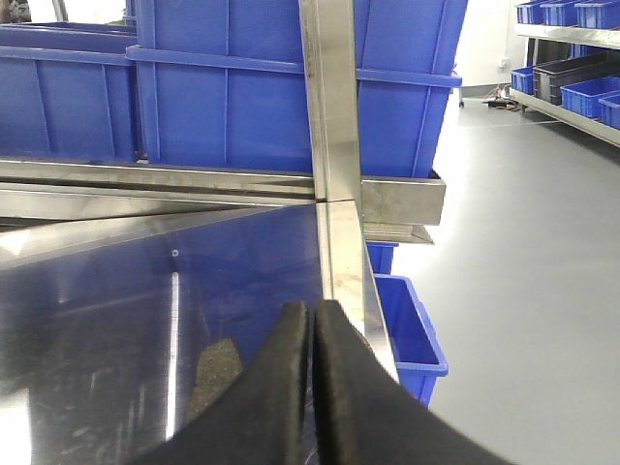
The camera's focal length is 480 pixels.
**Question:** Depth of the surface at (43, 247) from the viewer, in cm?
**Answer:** 59.0cm or so.

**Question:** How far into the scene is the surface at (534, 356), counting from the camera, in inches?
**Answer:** It's roughly 64.5in from the lens.

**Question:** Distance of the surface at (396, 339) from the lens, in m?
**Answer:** Approximately 1.368m.

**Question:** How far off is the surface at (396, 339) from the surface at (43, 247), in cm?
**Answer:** Around 101.7cm.

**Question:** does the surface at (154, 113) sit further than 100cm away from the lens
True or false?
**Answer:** false

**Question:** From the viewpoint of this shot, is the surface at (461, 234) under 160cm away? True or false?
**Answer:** false

